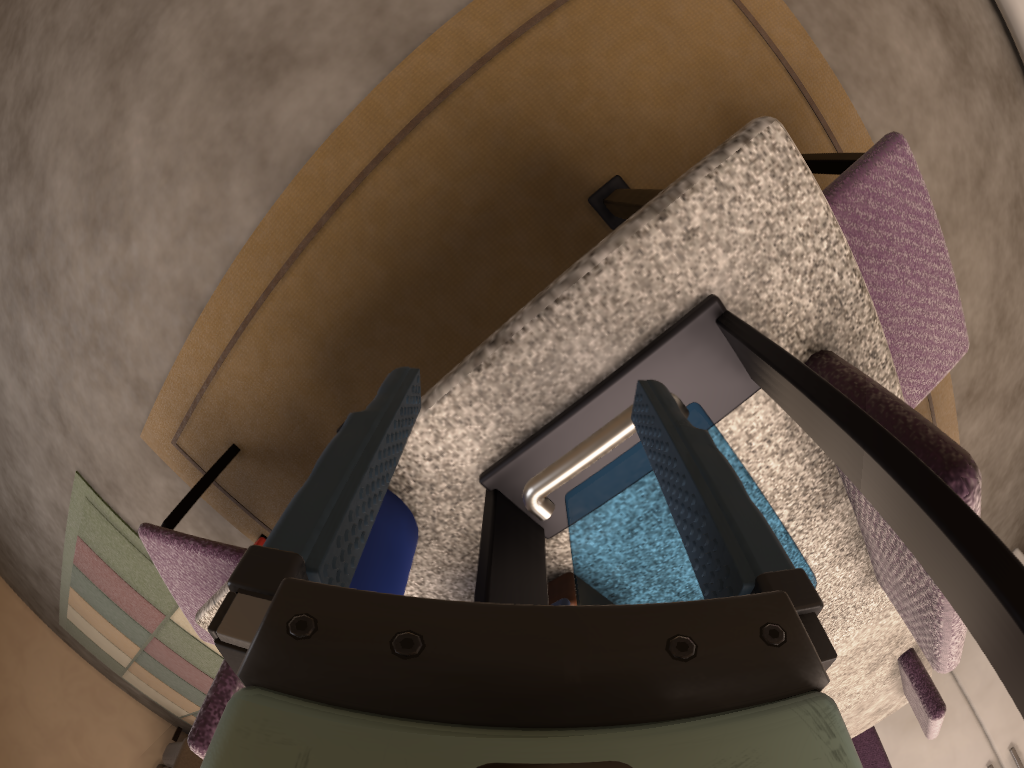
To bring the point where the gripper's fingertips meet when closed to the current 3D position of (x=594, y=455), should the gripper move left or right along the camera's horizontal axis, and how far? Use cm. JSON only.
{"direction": "right", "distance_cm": 4.0}

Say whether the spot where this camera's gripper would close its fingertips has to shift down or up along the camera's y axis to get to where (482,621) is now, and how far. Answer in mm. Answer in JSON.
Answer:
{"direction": "down", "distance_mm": 29}

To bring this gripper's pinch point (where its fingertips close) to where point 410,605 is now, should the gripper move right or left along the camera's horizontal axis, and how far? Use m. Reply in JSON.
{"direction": "left", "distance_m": 0.020}

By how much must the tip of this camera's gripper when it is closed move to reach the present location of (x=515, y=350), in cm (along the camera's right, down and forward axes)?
(-0.3, -3.0, 19.1)

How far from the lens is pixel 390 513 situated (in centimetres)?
39.8

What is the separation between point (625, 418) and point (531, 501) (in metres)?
0.075

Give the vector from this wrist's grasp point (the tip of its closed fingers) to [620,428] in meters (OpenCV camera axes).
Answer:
(0.054, 0.021, 0.074)

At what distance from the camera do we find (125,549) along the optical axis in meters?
1.587

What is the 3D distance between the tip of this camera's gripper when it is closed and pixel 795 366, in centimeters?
16.8

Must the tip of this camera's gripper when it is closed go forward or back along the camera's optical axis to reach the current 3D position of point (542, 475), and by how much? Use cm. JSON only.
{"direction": "forward", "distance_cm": 9.3}

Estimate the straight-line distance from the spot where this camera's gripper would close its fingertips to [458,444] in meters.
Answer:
0.240

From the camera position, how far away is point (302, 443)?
1268 millimetres

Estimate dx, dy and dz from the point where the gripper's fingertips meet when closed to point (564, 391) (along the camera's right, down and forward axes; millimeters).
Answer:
(38, 3, 205)

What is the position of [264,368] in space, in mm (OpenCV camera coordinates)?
(-714, -45, 1167)

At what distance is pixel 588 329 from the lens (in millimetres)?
350

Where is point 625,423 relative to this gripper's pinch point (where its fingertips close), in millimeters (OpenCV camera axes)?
(56, 18, 73)

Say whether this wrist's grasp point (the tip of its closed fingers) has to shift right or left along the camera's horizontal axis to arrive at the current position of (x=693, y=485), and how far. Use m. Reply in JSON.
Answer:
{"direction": "right", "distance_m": 0.040}

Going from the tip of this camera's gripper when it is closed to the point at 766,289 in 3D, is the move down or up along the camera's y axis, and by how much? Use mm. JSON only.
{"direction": "up", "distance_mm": 83}
